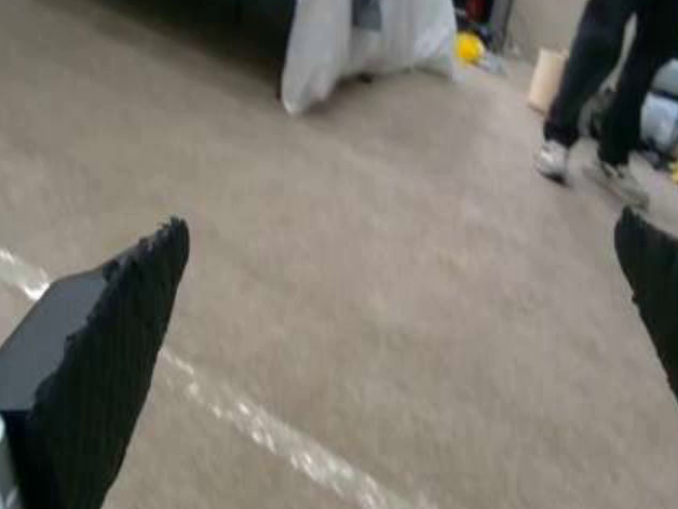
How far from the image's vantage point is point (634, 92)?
1.89 meters

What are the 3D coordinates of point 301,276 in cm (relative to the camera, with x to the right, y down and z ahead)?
(-6.1, 2.8, 89.9)

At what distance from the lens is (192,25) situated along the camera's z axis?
199.7cm

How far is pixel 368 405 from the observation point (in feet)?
2.31

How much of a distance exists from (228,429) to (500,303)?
2.028 feet

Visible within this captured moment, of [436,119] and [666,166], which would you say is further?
[666,166]

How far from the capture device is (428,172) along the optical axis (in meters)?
1.52

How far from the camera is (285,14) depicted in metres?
1.57

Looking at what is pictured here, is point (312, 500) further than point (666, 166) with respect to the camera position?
No

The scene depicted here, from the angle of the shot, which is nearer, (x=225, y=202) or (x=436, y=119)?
(x=225, y=202)

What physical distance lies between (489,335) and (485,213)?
0.52 m

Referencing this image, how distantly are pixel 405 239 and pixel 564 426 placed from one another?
0.45 m

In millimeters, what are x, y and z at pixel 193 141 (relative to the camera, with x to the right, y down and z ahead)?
(-322, -190, 1190)

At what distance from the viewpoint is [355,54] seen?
1845 millimetres

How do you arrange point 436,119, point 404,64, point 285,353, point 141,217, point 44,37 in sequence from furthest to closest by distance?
point 404,64, point 436,119, point 44,37, point 141,217, point 285,353

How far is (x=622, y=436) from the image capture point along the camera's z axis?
809 millimetres

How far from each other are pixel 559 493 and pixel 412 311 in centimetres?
32.8

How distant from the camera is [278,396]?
668mm

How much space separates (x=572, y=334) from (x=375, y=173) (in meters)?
0.58

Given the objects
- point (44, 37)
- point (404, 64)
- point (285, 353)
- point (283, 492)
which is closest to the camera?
point (283, 492)

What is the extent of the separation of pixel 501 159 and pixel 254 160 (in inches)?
40.62

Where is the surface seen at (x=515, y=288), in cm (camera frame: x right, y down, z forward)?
(37.5, 5.3, 110.0)

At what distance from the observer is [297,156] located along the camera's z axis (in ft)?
4.29
